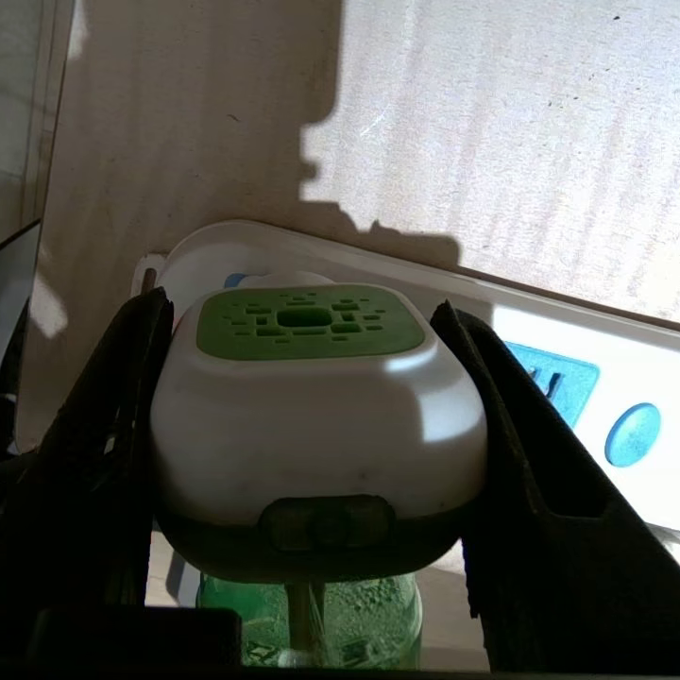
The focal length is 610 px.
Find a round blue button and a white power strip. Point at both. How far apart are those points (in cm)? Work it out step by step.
Round blue button: pixel (637, 428), depth ≈ 18.0 cm
White power strip: pixel (678, 407), depth ≈ 17.7 cm
Difference in the image plane ≈ 1.2 cm
Depth difference = 18.0 − 17.7 = 0.3 cm
Straight-line distance = √(difference in the image plane² + depth difference²) = √(1.2² + 0.3²) = 1.2 cm
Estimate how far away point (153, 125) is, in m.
0.169
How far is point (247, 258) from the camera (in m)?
0.158
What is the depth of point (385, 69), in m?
0.162
